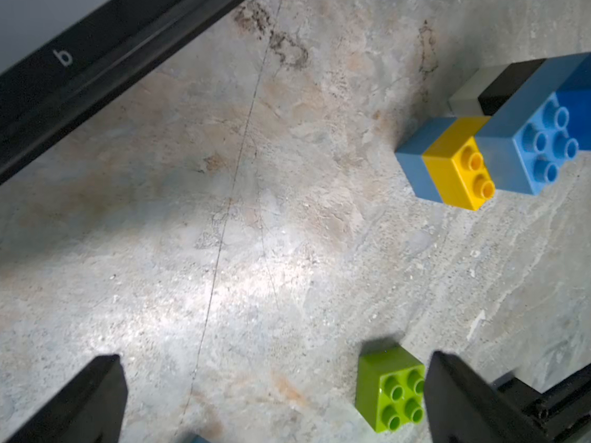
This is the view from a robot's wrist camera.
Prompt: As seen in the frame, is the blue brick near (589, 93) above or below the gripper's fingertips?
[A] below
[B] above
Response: [B] above

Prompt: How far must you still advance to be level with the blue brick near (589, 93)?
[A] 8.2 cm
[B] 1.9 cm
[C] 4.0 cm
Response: [A] 8.2 cm

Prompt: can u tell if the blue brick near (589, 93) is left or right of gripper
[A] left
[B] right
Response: [B] right

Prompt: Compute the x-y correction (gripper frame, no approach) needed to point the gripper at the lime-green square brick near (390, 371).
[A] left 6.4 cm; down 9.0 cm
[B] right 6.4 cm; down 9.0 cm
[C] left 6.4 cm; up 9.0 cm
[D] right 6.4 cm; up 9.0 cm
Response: [B] right 6.4 cm; down 9.0 cm

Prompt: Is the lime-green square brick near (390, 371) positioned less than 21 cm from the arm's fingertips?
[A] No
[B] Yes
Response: [B] Yes

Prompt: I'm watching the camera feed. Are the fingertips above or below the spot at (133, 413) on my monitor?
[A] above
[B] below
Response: [A] above

